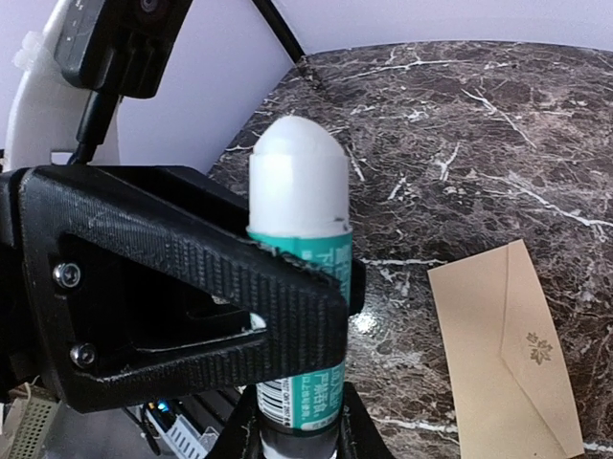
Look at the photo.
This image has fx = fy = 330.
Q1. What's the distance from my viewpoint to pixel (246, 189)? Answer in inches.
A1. Roughly 22.3 inches from the viewpoint.

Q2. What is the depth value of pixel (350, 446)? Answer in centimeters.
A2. The camera is 6.2 centimeters from pixel (350, 446).

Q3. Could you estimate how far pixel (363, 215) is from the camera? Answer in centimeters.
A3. I'd say 41.2 centimeters.

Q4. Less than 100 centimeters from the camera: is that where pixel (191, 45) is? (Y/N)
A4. Y

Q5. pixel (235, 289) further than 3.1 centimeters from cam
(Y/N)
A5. Y

